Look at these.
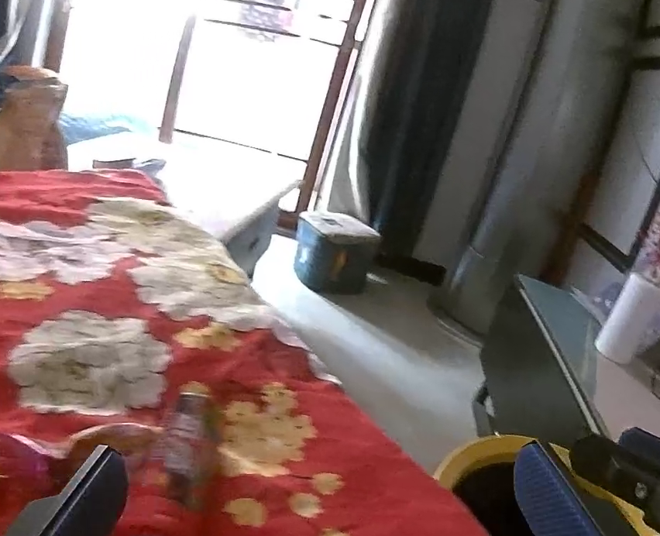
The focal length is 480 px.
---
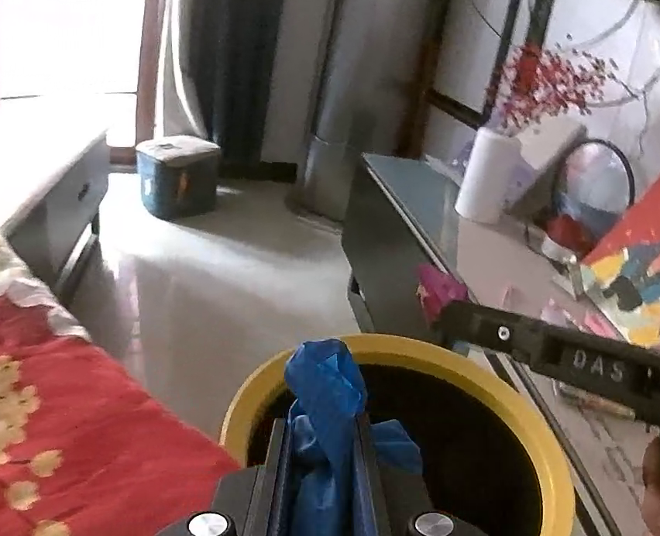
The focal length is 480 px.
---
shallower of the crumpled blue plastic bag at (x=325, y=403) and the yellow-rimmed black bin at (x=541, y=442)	the crumpled blue plastic bag
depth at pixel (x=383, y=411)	43 centimeters
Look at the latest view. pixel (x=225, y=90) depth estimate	177 centimeters
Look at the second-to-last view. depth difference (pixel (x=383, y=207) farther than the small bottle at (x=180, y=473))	179 centimeters
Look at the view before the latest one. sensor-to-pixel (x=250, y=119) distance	232 centimeters
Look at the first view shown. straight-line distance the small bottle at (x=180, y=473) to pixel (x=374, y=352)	138 centimeters
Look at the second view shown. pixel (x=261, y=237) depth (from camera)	168 centimeters
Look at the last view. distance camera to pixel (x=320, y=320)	132 centimeters
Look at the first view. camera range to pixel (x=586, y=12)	140 centimeters
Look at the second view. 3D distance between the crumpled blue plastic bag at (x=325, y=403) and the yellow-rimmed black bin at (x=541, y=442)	32 centimeters
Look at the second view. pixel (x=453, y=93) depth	163 centimeters
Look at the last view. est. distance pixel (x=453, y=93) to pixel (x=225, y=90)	86 centimeters
